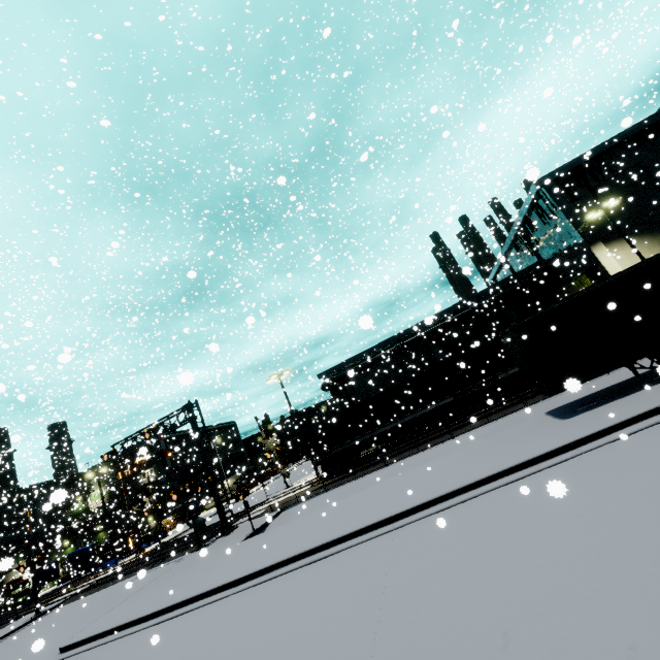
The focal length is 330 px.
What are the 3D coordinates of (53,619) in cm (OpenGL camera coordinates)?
(-1778, -1857, -2119)

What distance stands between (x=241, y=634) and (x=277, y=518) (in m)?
12.9

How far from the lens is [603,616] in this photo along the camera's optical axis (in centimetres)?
383

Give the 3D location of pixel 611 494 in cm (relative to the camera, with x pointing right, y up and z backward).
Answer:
(530, -310, -622)

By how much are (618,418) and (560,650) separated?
778 centimetres

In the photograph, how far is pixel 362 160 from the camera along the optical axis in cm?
696

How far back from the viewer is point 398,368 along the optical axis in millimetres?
42625

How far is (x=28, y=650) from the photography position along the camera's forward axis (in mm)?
15750

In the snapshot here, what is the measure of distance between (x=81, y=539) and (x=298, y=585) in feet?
186

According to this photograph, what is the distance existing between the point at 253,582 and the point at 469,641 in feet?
27.0

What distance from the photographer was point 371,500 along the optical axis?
12.7m

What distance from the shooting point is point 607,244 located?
2883 centimetres

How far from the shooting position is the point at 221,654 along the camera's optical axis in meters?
7.00

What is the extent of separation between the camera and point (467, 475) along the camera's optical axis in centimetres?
1031

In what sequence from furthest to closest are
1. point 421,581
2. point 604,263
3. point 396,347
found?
point 396,347
point 604,263
point 421,581

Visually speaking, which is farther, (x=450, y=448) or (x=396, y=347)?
(x=396, y=347)

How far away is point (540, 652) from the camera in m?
3.75

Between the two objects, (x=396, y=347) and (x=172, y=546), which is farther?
(x=396, y=347)

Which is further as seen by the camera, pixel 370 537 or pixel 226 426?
pixel 226 426

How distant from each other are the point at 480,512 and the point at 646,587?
4.34 m

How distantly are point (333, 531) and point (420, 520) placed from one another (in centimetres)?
326

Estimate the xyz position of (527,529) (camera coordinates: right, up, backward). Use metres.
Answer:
(3.80, -3.84, -6.36)

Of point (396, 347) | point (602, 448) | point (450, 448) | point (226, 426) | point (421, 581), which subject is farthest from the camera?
point (226, 426)
